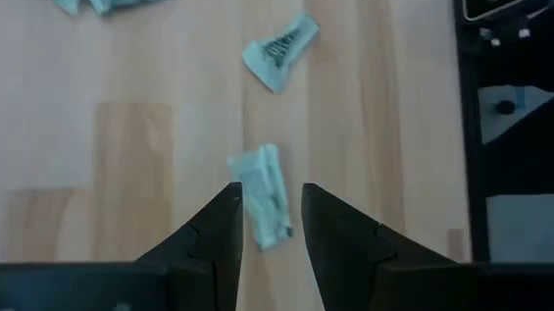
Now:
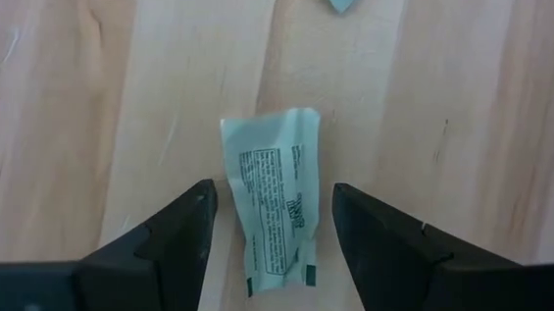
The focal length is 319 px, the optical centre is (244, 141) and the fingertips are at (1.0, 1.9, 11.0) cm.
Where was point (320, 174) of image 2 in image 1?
[283, 177]
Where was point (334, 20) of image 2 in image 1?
[273, 96]
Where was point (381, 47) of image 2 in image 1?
[297, 106]
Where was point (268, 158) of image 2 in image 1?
[255, 174]
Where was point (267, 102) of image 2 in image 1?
[248, 145]
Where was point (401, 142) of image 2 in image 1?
[317, 154]
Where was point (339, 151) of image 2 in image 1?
[290, 163]
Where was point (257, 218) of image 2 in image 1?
[253, 207]
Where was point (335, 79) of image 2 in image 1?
[280, 126]
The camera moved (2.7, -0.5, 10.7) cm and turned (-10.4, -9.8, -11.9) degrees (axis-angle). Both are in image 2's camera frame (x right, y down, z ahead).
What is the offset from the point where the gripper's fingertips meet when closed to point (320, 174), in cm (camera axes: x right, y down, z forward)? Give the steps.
In image 1: (283, 177)
Lens distortion: too large to triangulate
Depth by eye ≈ 9.6 cm
Right of the camera = (x − centre x) × depth ÷ focal length = (320 − 244) × 9.6 ÷ 319 = 2.3 cm
Down from the camera = (y − centre y) × depth ÷ focal length = (174 − 141) × 9.6 ÷ 319 = 1.0 cm
Offset = (right, down, depth) − fingertips = (2.3, 1.0, 9.6) − (1.0, 1.9, 11.0) = (1.3, -0.9, -1.4) cm
Between the fingers? maybe
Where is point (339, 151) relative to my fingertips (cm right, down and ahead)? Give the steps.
In image 1: (290, 163)
Lens distortion: too large to triangulate
Depth by eye ≈ 9.6 cm
Right of the camera = (x − centre x) × depth ÷ focal length = (339 − 244) × 9.6 ÷ 319 = 2.9 cm
Down from the camera = (y − centre y) × depth ÷ focal length = (151 − 141) × 9.6 ÷ 319 = 0.3 cm
Offset = (right, down, depth) − fingertips = (2.9, 0.3, 9.6) − (1.0, 1.9, 11.0) = (1.9, -1.6, -1.4) cm
Between the fingers? no
